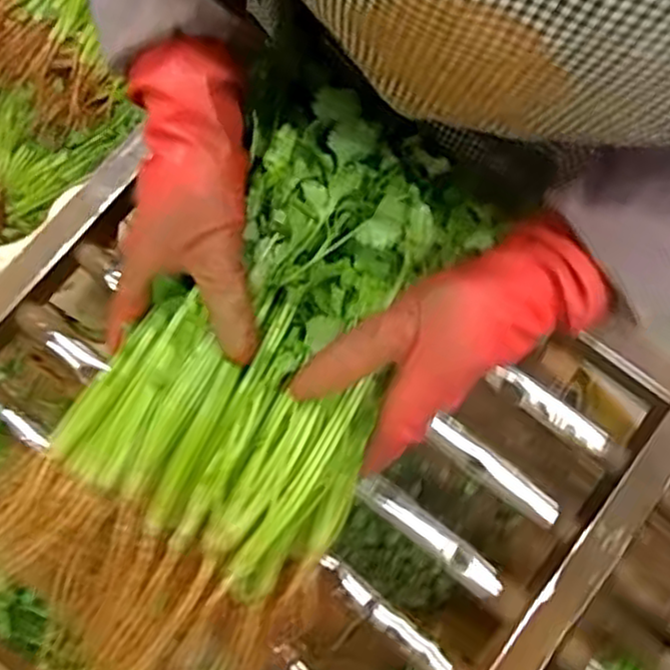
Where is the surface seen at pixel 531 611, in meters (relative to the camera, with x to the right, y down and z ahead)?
(0.122, 0.173, 0.463)

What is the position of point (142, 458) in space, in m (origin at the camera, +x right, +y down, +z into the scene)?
(-0.100, 0.064, 0.367)

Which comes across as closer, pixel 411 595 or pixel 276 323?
pixel 276 323

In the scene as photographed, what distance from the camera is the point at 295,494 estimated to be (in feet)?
1.18

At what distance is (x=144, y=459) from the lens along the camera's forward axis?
367 millimetres

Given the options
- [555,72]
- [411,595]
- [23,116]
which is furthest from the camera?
[411,595]

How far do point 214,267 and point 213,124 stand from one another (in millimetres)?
72

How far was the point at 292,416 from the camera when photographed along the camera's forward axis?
0.37m

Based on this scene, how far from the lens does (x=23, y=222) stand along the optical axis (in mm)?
844

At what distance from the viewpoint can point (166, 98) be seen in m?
0.35

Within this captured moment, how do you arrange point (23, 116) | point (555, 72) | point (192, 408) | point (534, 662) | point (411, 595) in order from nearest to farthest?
point (555, 72) → point (192, 408) → point (534, 662) → point (23, 116) → point (411, 595)

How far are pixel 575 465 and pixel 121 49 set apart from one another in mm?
925

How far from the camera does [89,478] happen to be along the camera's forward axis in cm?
37.4

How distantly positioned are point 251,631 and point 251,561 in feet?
0.14

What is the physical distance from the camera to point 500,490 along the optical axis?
1.616 feet

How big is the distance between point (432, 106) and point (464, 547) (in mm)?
293

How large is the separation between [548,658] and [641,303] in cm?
24.7

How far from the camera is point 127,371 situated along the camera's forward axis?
0.38 meters

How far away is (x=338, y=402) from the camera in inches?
14.48

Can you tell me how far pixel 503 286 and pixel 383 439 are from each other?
0.328 ft

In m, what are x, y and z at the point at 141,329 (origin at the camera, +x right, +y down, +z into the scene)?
(-0.106, -0.003, 0.389)

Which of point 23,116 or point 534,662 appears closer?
point 534,662

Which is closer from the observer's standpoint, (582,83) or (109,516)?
(582,83)
